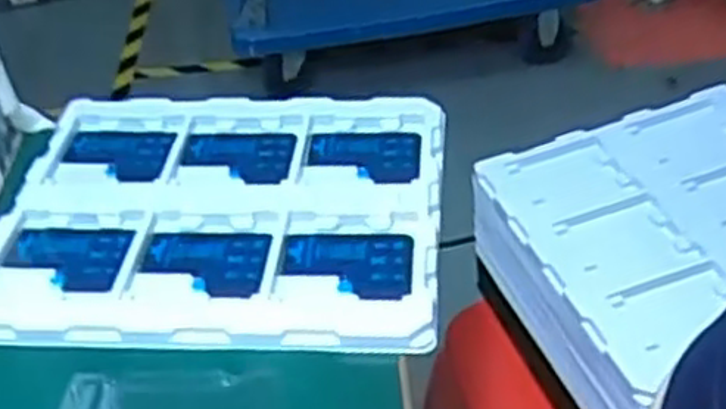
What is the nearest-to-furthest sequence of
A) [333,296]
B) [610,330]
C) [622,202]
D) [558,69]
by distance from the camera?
1. [333,296]
2. [610,330]
3. [622,202]
4. [558,69]

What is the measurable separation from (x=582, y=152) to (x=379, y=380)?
0.408 meters

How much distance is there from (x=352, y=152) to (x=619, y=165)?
0.910ft

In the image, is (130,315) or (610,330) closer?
(130,315)

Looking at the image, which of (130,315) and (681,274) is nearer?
(130,315)

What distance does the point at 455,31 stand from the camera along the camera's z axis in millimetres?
2055

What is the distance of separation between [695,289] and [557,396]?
0.200 metres

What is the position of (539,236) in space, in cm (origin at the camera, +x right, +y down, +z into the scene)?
(15.4, 2.8, 85.5)

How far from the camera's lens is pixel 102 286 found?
66.9cm

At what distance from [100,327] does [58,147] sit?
22.7cm

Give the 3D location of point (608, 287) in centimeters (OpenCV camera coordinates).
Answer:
(19.9, 6.7, 79.6)

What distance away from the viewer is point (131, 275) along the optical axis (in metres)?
0.665

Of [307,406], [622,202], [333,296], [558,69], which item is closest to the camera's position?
[307,406]

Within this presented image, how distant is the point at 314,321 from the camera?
619 millimetres

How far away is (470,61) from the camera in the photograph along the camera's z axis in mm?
2070

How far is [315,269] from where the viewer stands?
662 mm

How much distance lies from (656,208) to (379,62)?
127.3 cm

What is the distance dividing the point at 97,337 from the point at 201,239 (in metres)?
0.107

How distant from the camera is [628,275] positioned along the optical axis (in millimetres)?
803

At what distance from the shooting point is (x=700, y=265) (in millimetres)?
799

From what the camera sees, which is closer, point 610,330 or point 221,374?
point 221,374

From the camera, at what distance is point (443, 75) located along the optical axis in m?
2.076

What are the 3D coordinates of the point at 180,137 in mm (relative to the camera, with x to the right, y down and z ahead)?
(-148, -54, 800)
